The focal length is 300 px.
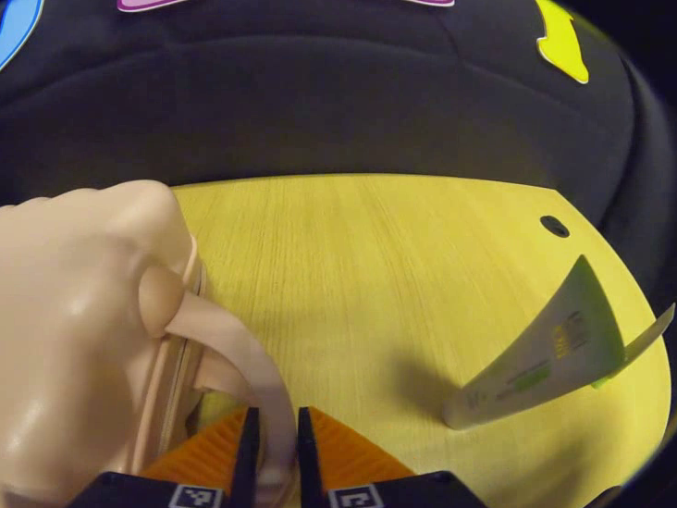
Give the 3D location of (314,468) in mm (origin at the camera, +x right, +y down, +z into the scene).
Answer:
(-4, 82, 76)

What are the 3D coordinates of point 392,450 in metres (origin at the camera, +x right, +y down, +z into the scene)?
(0.048, 0.158, 0.170)

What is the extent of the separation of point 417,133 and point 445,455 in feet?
1.344

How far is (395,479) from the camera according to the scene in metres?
0.064

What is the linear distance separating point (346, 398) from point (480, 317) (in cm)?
16.0

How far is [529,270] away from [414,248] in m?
0.158

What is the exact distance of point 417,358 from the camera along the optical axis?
0.768 ft

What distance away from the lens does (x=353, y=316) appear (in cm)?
26.6

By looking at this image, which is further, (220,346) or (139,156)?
(139,156)

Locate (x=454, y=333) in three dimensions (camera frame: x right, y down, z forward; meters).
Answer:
(0.112, 0.080, 0.254)

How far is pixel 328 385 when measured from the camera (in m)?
0.212

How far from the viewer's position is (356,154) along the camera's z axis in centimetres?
39.7

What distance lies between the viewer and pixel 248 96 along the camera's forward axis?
11.62 inches

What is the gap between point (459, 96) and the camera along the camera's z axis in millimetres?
322

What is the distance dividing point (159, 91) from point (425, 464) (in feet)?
1.593

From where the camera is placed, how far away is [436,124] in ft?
1.177

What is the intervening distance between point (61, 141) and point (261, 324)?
0.405m

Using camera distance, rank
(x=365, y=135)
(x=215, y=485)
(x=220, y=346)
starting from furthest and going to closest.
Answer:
(x=365, y=135)
(x=220, y=346)
(x=215, y=485)

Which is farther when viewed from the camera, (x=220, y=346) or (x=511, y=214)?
(x=511, y=214)

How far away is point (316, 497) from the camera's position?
0.059 meters

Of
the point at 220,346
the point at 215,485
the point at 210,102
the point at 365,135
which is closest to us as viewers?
the point at 215,485

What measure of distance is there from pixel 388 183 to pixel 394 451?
383 mm
